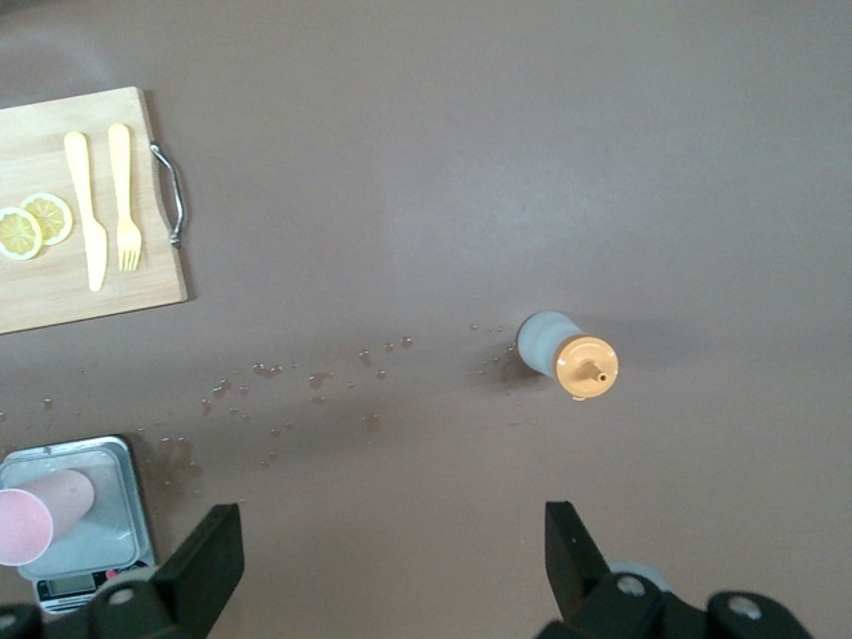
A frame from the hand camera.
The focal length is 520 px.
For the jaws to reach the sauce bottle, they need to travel 13.1 cm to the right, 0.1 cm up and 27.1 cm forward.
